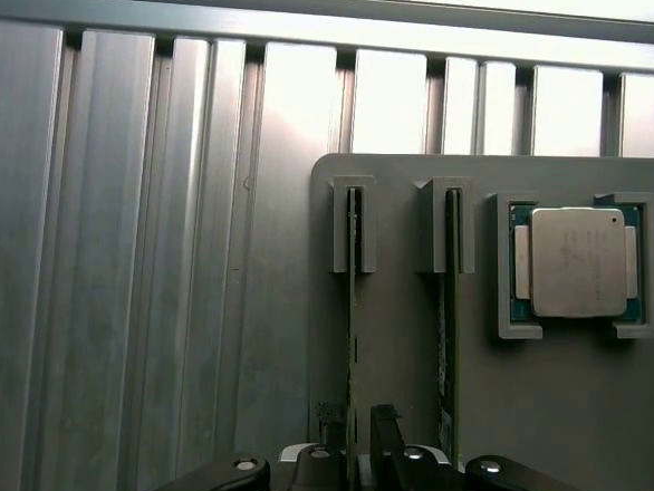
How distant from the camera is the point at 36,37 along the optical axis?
194 millimetres

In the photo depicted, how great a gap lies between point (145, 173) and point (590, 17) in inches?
8.30

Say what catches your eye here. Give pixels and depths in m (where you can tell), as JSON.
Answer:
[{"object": "ram", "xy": [354, 316]}, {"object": "CPU", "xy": [579, 262], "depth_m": 0.166}, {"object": "rack", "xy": [538, 427], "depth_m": 0.176}]

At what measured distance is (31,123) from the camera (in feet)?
0.63

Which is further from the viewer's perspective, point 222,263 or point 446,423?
point 222,263

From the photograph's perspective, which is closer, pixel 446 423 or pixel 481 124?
pixel 446 423

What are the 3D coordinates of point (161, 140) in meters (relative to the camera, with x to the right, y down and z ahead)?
(-0.072, -0.046, 0.194)

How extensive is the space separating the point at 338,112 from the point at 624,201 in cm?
12.3

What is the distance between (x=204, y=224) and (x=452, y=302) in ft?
0.35

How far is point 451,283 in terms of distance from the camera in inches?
6.35

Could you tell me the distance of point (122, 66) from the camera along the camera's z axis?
7.66 inches

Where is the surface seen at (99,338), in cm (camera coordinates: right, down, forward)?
(-9.6, 4.0, 18.7)

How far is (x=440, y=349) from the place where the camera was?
0.568ft

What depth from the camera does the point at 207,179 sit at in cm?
19.2

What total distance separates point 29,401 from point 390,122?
194 millimetres

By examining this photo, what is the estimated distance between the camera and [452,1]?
0.641 feet

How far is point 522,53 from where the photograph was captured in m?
0.20
